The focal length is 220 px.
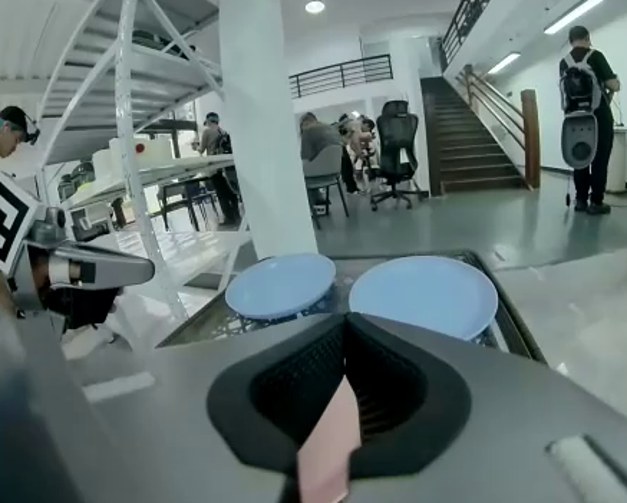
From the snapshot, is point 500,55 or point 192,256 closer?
point 192,256

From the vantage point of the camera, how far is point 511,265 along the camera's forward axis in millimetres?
888

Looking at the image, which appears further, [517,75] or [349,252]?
[517,75]

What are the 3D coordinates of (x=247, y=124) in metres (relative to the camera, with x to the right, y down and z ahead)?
(-0.289, -0.506, 0.788)

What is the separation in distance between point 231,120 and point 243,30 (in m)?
0.399

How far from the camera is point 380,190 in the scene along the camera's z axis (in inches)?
122.62

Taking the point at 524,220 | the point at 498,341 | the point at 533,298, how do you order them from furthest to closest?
1. the point at 524,220
2. the point at 533,298
3. the point at 498,341

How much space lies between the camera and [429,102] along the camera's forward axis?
186.8 centimetres

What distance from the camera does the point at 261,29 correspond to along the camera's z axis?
63.7 centimetres

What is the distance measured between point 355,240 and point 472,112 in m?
3.901

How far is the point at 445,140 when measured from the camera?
2752 millimetres

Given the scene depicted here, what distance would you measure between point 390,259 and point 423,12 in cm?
784.2

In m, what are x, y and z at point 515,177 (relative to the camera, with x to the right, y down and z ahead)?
(2.605, -0.855, 1.946)

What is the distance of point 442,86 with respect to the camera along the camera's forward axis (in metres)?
3.790

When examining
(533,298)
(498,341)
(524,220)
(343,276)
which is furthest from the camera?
(524,220)

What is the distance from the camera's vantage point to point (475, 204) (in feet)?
5.787

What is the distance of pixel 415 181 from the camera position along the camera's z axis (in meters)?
2.644

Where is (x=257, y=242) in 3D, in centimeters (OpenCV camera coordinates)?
(-25.9, -3.9, 101.0)

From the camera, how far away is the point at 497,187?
2.067 m

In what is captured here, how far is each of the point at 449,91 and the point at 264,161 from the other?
5.539m

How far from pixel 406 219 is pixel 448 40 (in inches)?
221.08

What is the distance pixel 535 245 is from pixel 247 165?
1.697 metres

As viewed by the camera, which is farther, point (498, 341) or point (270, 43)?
point (270, 43)
